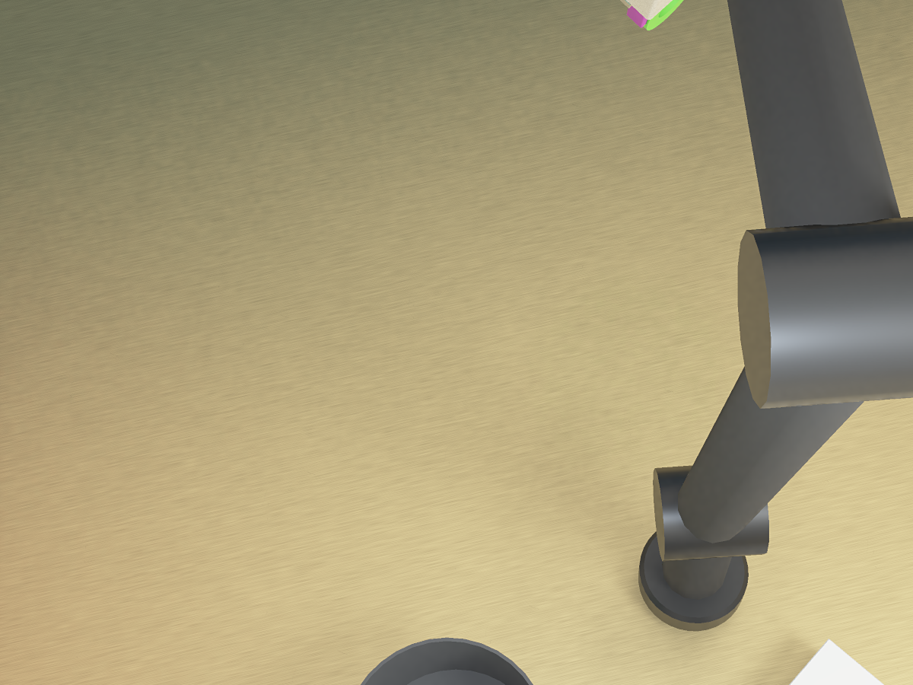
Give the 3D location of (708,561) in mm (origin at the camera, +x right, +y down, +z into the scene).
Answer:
(202, 175, 1045)

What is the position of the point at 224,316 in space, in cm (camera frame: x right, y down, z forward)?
(-24.1, -2.7, 135.4)

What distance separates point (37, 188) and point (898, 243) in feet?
3.762

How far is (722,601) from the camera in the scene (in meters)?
1.140

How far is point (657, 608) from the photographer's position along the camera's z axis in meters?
1.147

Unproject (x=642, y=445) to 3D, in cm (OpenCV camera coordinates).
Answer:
(17.9, 9.9, 125.0)

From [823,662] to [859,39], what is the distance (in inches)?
28.16

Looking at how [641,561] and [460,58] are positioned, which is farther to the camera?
[460,58]

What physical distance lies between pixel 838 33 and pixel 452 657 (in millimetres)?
685

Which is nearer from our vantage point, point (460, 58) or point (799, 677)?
point (799, 677)

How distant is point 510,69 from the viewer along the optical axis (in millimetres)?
1469

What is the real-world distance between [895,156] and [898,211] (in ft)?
2.898

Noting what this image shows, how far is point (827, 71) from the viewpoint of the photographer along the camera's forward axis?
0.592m

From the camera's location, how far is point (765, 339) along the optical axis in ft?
1.675

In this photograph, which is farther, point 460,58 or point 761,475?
point 460,58

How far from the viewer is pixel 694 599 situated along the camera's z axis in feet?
3.750

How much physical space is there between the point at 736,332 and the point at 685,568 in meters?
0.307

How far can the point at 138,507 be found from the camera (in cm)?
126.4

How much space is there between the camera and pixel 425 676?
116.3cm

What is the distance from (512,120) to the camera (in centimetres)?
143.7

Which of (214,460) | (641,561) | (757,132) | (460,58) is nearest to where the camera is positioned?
(757,132)

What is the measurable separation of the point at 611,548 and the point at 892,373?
0.724m

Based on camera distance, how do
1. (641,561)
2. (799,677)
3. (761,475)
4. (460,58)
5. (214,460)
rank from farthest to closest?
(460,58) > (214,460) > (641,561) > (799,677) > (761,475)
